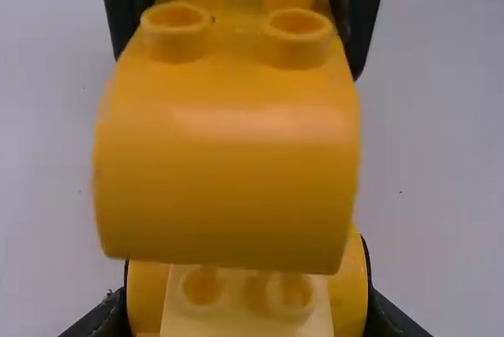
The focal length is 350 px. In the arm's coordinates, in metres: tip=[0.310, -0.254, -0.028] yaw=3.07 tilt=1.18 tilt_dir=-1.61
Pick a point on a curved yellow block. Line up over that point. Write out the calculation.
Curved yellow block: pixel (226, 179)
Going straight down, the gripper lands at: (239, 308)
Offset right in the picture ≈ 0.002 m
Offset up in the picture ≈ -0.006 m, after correcting for the viewing angle (in raw pixels, the point is above the landing spot)
Picture right, in the arm's axes = (cos(yaw), sin(yaw)) = (cos(3.07), sin(3.07)) = (-0.997, 0.072)
Picture up, in the arm's axes = (-sin(yaw), cos(yaw)) = (-0.072, -0.997)
Move = offset right × picture right + offset up × picture up = 0.002 × (-0.997, 0.072) + (-0.006) × (-0.072, -0.997) = (-0.002, 0.006) m
Target = tip + move = (0.310, -0.254) + (-0.002, 0.006) = (0.308, -0.248) m
Length of the move = √((-0.002)² + 0.006²) = 0.006 m
Lined up before moving (within 0.02 m)? 0.006 < 0.02, so yes
